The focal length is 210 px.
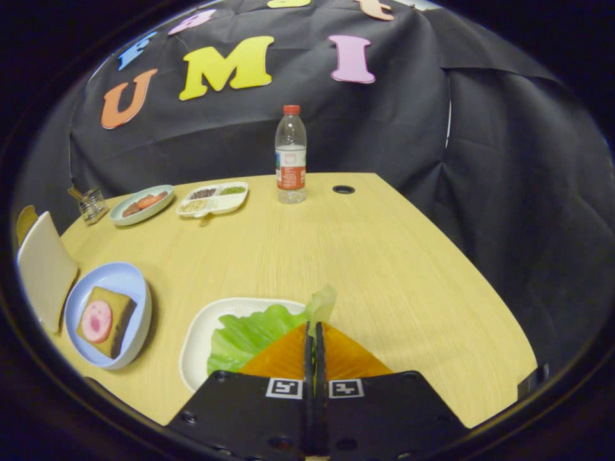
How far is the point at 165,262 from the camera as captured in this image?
0.274 m

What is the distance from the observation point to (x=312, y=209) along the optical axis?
42.0 centimetres

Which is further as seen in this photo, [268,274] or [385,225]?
[385,225]

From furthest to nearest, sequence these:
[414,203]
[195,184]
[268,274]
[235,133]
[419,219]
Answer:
[414,203] → [235,133] → [195,184] → [419,219] → [268,274]

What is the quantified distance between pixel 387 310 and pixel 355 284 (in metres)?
0.056

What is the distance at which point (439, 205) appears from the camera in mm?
743

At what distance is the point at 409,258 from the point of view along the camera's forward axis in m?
0.284

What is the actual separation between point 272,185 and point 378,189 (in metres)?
0.286

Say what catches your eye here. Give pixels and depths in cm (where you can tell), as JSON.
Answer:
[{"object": "bread slice", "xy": [25, 221]}, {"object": "white toaster", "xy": [45, 269]}, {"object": "water bottle", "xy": [291, 155]}, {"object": "blue plate", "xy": [131, 288]}, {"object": "wooden table", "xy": [369, 256], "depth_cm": 29.2}, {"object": "small wire rack", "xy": [90, 202]}]

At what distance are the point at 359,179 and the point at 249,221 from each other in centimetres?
37.7

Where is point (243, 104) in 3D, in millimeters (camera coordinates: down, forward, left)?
(-512, 568, 236)

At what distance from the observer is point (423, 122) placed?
61.2cm

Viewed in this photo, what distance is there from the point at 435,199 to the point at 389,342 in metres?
0.817

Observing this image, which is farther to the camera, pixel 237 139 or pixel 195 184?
pixel 237 139

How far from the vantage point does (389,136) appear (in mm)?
682

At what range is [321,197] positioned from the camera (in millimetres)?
471

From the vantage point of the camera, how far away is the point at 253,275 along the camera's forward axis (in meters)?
0.260

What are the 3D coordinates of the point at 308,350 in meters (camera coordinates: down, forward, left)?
(0.077, 0.098, 0.001)
